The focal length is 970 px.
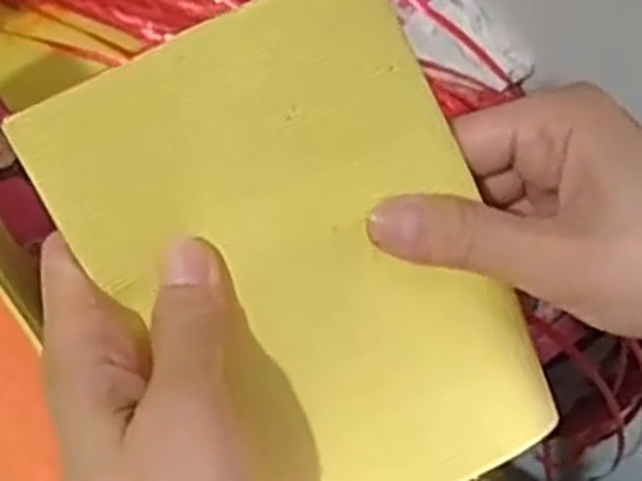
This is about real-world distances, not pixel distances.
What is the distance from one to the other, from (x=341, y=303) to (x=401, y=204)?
0.036 meters

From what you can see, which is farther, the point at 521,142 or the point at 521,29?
the point at 521,29

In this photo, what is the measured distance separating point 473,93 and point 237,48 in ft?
0.886

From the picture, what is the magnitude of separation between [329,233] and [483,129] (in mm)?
58

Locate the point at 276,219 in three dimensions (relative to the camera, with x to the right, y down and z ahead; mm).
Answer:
(-14, -6, 295)

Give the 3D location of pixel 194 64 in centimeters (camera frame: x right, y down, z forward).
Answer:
(-3.7, -5.2, 28.4)

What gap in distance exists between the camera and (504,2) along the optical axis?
52.9cm

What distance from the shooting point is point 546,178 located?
0.980ft

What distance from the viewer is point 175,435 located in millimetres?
249

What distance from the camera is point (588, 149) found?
0.285 metres

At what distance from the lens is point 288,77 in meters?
0.288

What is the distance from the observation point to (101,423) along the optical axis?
0.253 m

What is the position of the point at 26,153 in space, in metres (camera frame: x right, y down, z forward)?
(-0.085, -0.025, 0.275)

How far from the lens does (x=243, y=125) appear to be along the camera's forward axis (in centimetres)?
29.0

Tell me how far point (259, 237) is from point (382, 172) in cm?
4.2

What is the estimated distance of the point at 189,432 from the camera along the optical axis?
0.819 feet

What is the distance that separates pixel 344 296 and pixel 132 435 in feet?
0.267

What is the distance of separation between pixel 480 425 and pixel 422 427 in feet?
0.058

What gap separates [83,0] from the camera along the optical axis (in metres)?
0.558

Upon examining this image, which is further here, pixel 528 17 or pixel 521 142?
pixel 528 17

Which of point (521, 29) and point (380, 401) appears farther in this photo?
point (521, 29)
